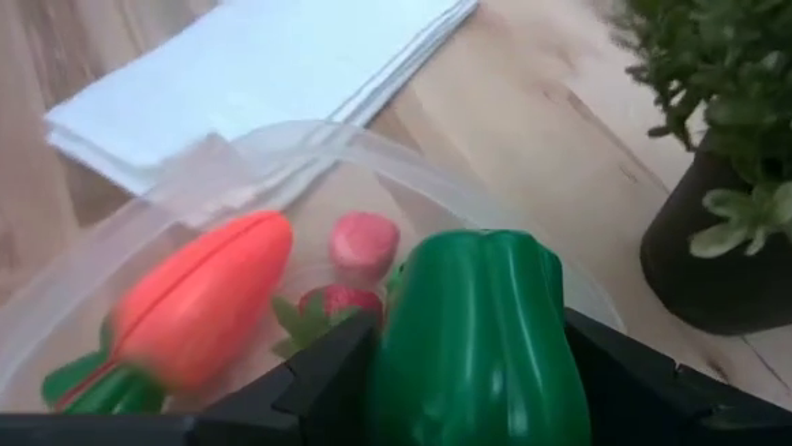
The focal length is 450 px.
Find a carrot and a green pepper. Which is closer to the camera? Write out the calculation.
Carrot: pixel (198, 314), depth ≈ 13.8 cm
Green pepper: pixel (479, 362), depth ≈ 7.5 cm
Depths: 7.5 < 13.8
Closer: green pepper
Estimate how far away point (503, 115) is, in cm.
24.8
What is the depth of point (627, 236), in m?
0.22
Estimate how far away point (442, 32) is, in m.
0.27
